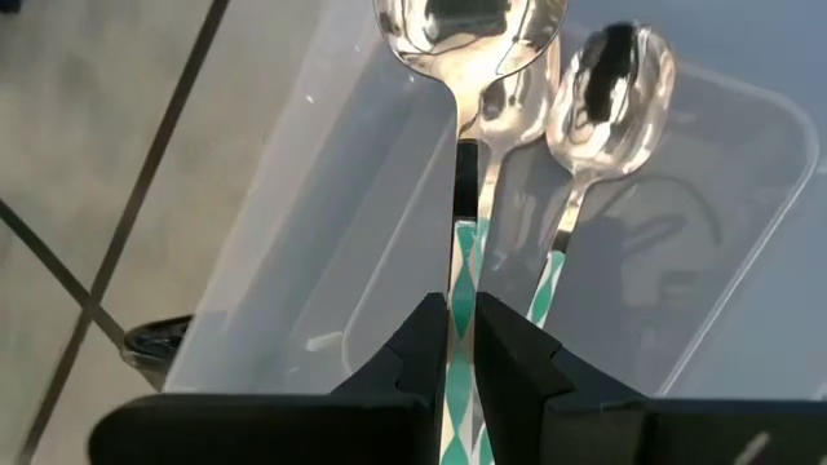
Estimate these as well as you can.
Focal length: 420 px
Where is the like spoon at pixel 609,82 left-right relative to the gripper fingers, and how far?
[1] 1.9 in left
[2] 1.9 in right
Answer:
2
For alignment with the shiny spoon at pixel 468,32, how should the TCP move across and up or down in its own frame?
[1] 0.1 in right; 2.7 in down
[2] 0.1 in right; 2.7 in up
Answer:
2
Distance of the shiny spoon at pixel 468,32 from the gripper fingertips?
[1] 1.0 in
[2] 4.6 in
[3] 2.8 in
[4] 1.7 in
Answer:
3
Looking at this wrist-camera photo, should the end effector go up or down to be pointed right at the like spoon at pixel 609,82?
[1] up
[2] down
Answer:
1
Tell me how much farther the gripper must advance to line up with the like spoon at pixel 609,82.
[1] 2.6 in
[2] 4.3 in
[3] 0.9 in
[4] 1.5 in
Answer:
4
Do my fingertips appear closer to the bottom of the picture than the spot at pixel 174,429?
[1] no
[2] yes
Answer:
1
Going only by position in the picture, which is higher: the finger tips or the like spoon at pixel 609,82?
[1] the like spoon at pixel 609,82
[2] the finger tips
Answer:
1
